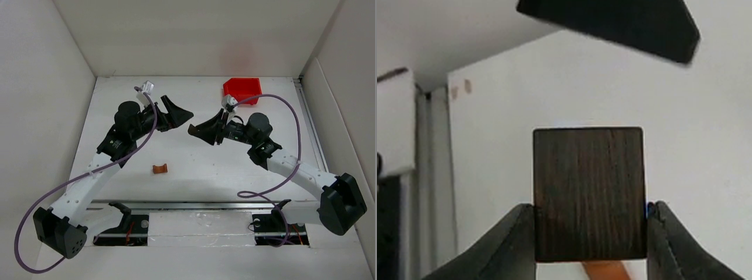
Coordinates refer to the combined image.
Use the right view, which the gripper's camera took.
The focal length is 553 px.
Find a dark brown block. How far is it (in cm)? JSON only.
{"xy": [589, 172], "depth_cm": 14.6}
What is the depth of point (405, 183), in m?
0.598
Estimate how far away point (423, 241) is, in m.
0.548
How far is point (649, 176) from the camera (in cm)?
51.7
